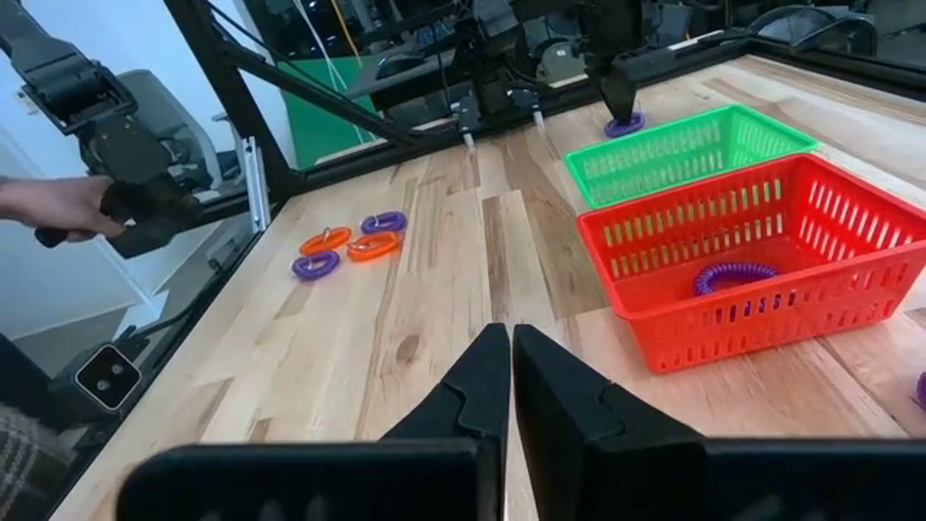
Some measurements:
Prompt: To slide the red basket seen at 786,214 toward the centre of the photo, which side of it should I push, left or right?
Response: right

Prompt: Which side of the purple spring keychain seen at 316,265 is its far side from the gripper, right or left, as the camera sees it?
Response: left

